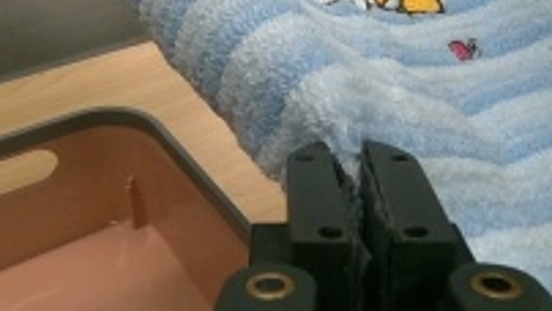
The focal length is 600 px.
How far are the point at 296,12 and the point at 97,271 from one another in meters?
0.264

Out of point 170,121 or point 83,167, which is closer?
point 83,167

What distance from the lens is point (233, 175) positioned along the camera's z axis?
0.437m

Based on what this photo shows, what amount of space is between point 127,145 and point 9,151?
2.52 inches

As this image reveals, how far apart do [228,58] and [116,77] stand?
42.0 cm

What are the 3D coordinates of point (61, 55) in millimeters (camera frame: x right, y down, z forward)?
(-603, -281, 1678)

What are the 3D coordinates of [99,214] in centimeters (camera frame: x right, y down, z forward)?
(-11.2, 3.7, 37.7)

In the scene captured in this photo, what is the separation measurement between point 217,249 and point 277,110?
0.186 m

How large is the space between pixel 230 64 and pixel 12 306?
0.873 feet

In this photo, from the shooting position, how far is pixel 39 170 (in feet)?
1.435

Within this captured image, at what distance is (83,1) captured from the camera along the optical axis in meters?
1.950

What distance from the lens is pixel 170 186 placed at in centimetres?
33.7

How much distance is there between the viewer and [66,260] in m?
0.366

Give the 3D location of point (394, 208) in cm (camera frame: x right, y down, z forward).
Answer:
(1.7, 0.8, 8.6)

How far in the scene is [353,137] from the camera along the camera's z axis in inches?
4.91

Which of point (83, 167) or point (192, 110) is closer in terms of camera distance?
point (83, 167)

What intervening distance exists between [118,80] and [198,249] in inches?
10.00

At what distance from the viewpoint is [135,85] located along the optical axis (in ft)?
1.735

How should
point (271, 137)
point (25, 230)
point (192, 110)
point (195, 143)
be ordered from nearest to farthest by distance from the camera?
point (271, 137) → point (25, 230) → point (195, 143) → point (192, 110)

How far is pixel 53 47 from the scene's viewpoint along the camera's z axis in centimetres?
171.0

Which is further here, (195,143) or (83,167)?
(195,143)

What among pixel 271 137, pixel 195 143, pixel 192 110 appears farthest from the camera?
pixel 192 110

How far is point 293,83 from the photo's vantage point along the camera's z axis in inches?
5.11
